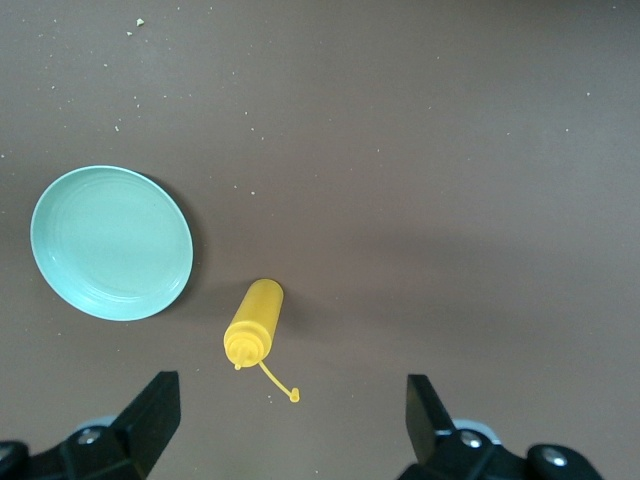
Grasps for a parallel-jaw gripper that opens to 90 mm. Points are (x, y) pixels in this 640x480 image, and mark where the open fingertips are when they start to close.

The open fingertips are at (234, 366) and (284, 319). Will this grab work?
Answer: Yes

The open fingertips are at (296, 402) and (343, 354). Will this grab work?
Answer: No

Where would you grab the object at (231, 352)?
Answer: [[226, 363], [284, 315]]

